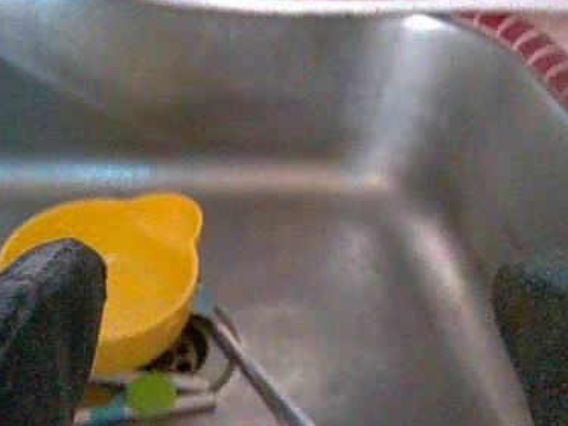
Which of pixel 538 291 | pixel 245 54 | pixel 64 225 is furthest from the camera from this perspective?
pixel 245 54

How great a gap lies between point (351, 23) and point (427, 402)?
0.774 feet

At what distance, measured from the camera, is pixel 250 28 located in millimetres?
387

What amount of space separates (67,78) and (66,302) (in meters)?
0.336

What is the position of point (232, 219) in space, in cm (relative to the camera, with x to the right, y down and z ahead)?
(-3.7, 0.5, 43.0)

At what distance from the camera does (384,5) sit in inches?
15.05

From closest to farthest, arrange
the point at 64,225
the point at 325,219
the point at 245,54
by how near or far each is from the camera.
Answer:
1. the point at 64,225
2. the point at 245,54
3. the point at 325,219

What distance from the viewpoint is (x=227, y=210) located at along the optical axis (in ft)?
1.427

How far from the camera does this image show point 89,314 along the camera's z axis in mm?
93

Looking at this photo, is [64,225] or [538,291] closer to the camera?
[538,291]

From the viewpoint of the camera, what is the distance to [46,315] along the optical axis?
0.248 ft

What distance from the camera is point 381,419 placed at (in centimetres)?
33.8

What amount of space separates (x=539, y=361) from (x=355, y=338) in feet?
0.959

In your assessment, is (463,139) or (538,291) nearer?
(538,291)

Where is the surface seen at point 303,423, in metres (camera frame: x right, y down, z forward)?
(0.010, 0.114, 0.329)

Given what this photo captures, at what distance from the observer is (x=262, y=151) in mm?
445

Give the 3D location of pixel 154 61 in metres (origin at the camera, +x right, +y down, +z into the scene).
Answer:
(-0.083, -0.097, 0.389)

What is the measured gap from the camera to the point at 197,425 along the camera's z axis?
12.64 inches

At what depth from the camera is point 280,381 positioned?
1.140 feet

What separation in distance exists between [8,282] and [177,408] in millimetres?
263

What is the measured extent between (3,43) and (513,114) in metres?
0.310

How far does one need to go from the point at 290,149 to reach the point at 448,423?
213 millimetres

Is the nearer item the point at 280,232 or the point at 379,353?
the point at 379,353
